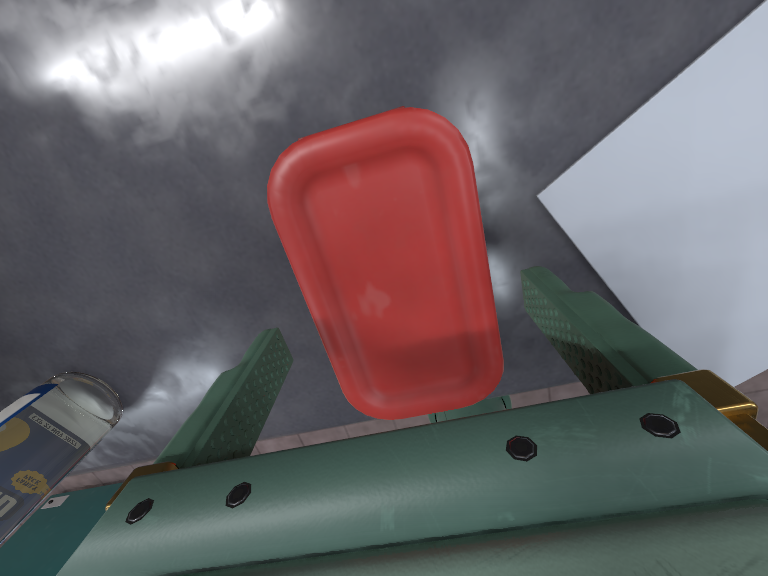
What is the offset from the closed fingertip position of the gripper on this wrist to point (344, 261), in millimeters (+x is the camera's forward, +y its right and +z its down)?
(18, -27, -28)

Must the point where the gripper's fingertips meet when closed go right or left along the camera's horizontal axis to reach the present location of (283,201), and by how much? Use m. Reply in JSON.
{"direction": "left", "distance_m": 0.054}

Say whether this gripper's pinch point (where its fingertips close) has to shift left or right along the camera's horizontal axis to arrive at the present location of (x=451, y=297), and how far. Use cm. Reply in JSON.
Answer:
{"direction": "right", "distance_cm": 2.9}

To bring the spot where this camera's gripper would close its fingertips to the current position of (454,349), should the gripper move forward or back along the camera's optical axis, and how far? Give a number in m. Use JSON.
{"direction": "forward", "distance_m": 0.038}

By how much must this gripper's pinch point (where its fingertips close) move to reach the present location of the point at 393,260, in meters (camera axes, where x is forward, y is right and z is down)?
(0.017, -0.002, -0.028)

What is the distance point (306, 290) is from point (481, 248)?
91 millimetres

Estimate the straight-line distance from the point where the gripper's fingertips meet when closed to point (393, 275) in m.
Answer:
0.029

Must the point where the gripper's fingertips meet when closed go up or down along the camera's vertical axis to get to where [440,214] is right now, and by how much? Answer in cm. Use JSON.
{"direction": "up", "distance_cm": 4.9}

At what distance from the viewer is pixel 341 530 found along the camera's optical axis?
4.9 cm

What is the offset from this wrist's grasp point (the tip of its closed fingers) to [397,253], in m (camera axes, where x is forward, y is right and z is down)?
(0.016, 0.000, -0.031)

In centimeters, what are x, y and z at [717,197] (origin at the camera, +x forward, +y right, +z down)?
(21.0, 21.2, -5.8)

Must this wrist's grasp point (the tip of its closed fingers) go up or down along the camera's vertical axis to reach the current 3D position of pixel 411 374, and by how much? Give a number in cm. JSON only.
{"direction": "down", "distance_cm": 3.8}

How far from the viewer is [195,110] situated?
0.201 meters

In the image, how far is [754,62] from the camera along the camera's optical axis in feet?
0.594

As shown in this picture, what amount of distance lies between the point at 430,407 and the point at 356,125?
161mm

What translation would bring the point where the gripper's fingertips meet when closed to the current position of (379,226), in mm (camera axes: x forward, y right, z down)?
(10, -9, -44)

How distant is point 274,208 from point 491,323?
125 mm

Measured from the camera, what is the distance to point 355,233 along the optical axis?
164 millimetres

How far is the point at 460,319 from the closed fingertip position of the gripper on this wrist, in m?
0.047

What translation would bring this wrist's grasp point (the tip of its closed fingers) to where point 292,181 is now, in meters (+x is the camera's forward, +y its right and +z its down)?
(-0.001, -0.049, -0.063)
